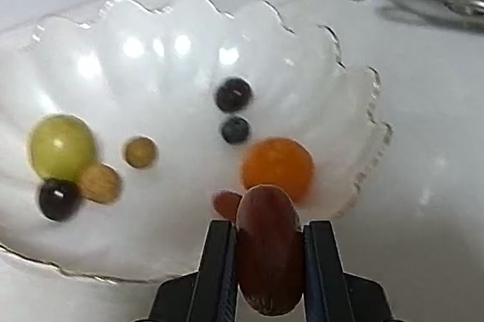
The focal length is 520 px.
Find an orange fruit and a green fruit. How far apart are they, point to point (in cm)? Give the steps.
Orange fruit: pixel (276, 165), depth ≈ 31.5 cm
Green fruit: pixel (60, 144), depth ≈ 31.6 cm
Difference in the image plane ≈ 13.8 cm
Depth difference = 31.6 - 31.5 = 0.1 cm
Straight-line distance = √(difference in the image plane² + depth difference²) = √(13.8² + 0.1²) = 13.8 cm
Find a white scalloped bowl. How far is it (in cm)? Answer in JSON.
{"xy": [139, 53], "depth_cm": 42.1}
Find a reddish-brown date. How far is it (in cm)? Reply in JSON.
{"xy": [269, 248], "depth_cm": 11.4}
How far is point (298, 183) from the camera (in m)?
0.32
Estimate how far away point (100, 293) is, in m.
0.28
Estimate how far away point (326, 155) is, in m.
0.34
